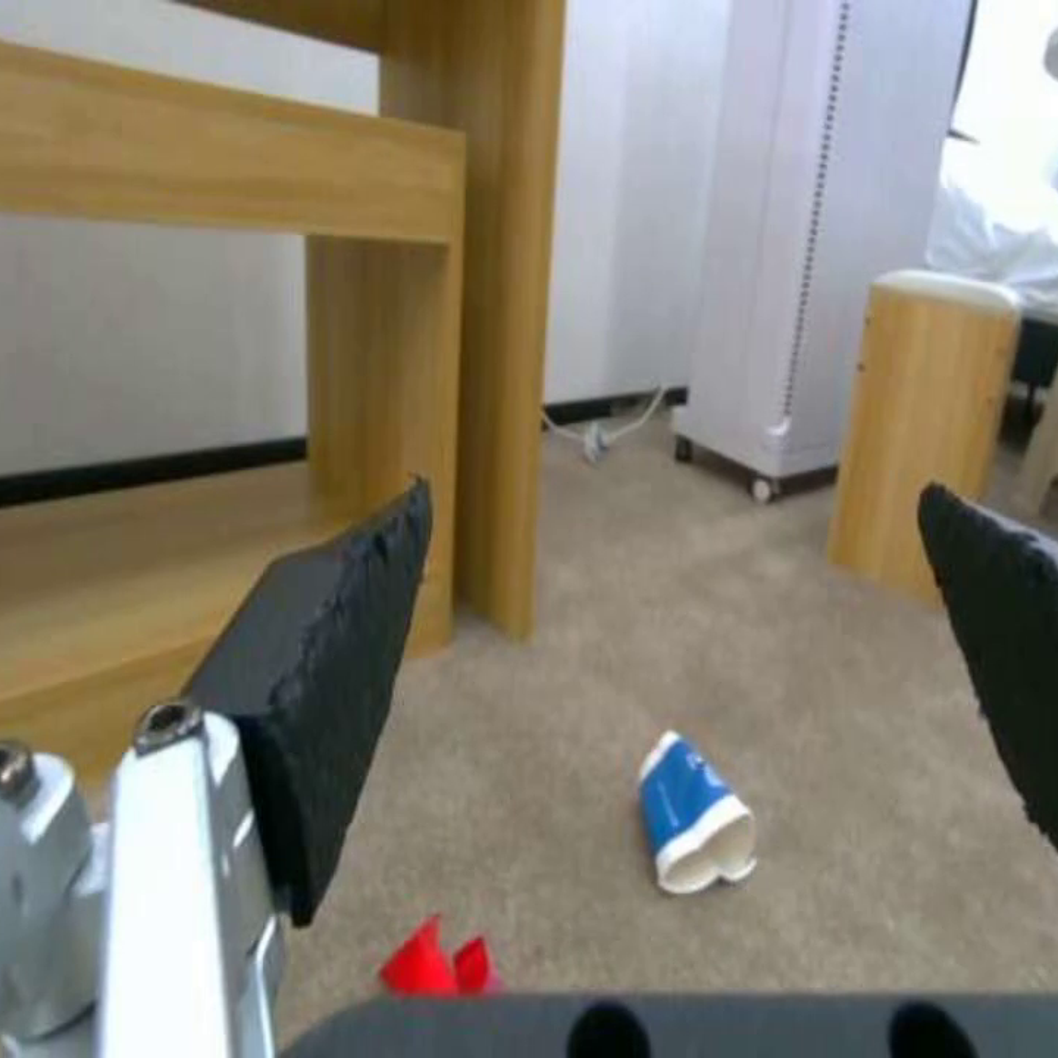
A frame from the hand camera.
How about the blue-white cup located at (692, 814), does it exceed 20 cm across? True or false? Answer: false
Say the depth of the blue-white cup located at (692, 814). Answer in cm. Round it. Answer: roughly 64 cm
